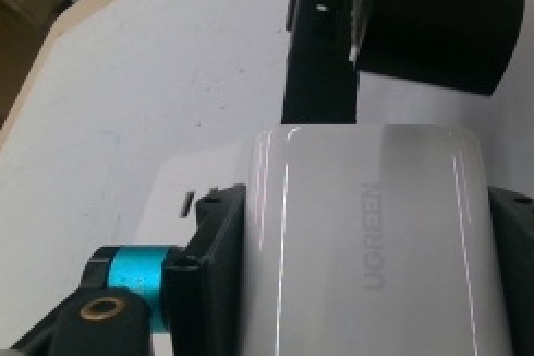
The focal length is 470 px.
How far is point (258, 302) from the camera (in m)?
0.073
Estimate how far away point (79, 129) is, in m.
0.378
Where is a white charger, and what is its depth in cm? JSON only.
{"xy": [373, 313], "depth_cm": 7.1}
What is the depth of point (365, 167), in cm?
8.1
